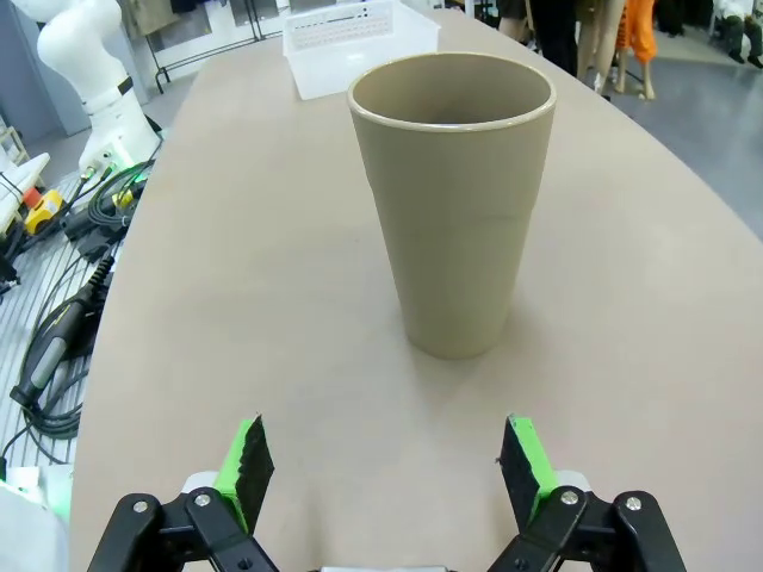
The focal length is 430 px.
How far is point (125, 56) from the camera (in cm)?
269.7
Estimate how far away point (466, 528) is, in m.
0.196
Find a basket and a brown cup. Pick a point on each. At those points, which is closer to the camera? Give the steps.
Basket: at (377, 41), depth ~ 49.0 cm
Brown cup: at (446, 155), depth ~ 14.7 cm
Depths: 14.7 < 49.0
Closer to the camera: brown cup
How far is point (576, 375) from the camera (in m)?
0.243
